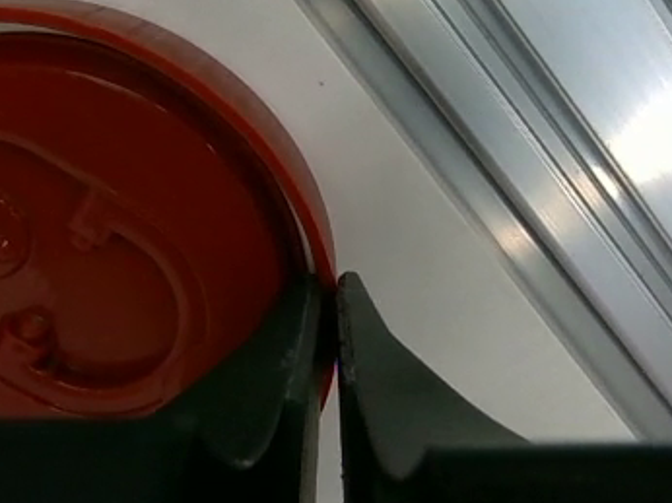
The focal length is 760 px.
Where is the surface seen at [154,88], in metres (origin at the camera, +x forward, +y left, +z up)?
(0.134, 0.033, 0.029)

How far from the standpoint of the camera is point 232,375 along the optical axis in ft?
0.310

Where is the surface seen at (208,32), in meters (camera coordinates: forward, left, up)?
(0.134, 0.023, 0.040)

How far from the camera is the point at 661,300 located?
0.505 feet

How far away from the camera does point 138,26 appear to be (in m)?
0.131

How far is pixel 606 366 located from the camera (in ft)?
0.535

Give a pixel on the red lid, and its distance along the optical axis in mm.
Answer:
(22, 234), 147 mm

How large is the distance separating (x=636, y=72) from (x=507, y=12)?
26 millimetres

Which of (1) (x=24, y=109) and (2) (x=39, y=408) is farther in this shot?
(2) (x=39, y=408)

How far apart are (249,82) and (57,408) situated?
0.081 metres

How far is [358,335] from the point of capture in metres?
0.109

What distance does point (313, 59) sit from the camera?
13.6cm

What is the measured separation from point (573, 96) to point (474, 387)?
0.217 ft

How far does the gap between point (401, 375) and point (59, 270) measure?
8.5 cm

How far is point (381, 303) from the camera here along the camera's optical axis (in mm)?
158

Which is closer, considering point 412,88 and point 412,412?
point 412,412

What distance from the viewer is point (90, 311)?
155 millimetres

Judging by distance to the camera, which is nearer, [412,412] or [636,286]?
[412,412]
